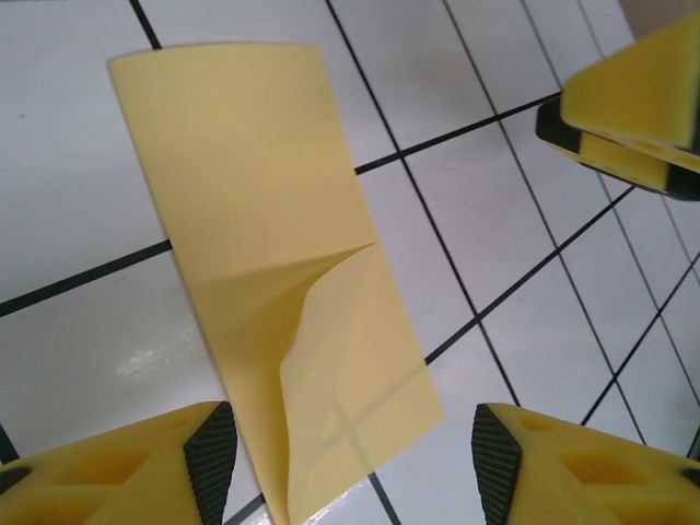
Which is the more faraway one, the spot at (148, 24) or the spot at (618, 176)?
The spot at (618, 176).
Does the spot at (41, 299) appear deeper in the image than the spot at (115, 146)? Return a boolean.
False
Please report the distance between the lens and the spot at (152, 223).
About 15.9 cm.
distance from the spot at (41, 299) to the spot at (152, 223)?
About 4.3 cm.
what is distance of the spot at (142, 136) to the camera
About 16.3 cm.
